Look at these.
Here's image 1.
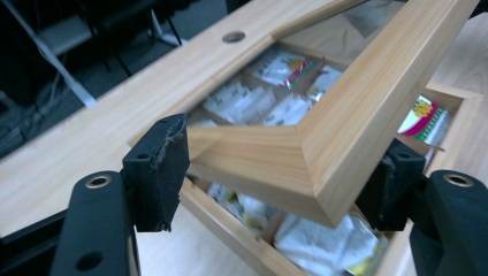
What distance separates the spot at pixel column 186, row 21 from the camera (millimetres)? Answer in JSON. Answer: {"estimate_mm": 2302}
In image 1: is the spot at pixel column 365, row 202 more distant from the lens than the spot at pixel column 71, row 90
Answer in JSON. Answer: {"estimate": false}
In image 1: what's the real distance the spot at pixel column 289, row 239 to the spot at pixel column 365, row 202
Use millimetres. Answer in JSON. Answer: {"estimate_mm": 95}
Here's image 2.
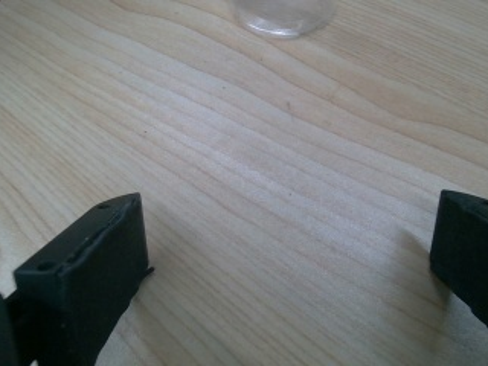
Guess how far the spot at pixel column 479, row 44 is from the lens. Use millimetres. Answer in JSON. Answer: {"estimate_mm": 139}
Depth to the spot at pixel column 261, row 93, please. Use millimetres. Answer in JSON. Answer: {"estimate_mm": 130}
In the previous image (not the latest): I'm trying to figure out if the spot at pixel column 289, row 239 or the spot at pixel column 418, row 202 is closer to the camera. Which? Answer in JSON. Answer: {"estimate": "spot at pixel column 418, row 202"}
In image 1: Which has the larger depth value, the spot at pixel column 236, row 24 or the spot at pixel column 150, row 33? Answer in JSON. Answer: {"estimate": "spot at pixel column 150, row 33"}
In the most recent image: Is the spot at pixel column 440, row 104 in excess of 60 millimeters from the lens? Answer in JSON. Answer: {"estimate": true}
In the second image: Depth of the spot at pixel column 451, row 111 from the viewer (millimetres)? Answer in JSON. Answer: {"estimate_mm": 122}
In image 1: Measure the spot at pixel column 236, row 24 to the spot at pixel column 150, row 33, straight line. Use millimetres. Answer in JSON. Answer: {"estimate_mm": 1968}
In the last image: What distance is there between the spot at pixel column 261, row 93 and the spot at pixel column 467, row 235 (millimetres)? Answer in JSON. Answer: {"estimate_mm": 87}
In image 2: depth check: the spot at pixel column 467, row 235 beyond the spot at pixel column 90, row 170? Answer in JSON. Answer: {"estimate": false}
